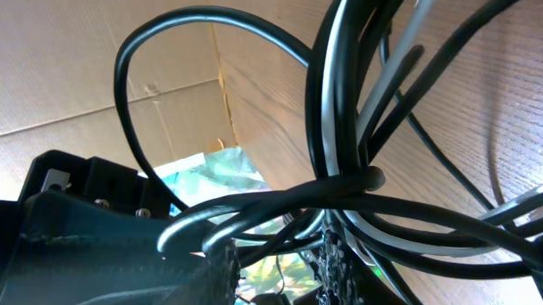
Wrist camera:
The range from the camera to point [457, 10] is 16cm.
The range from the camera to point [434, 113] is 20cm.
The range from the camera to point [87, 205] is 11cm.
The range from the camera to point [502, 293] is 19cm.
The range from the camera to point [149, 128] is 75cm.
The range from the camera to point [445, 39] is 17cm.
